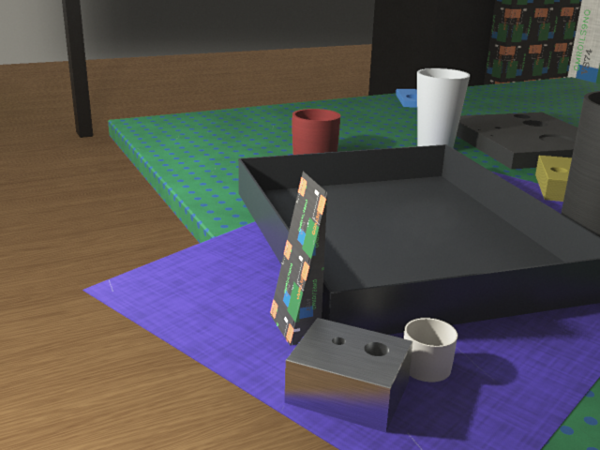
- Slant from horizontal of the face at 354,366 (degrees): 0°
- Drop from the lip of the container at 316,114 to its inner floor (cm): 5.9 centimeters
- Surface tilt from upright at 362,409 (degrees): 0°
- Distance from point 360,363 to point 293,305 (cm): 9.6 centimeters
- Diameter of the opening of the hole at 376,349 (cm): 1.7 centimeters
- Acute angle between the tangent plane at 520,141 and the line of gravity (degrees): 90°
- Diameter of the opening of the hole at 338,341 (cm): 1.0 centimeters
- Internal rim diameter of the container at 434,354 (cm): 3.6 centimeters
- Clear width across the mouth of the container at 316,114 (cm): 6.1 centimeters
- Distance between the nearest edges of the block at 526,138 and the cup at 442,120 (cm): 3.6 centimeters
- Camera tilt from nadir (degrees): 66°
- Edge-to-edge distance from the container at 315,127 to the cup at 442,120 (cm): 12.6 centimeters
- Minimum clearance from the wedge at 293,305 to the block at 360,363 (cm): 2.2 centimeters
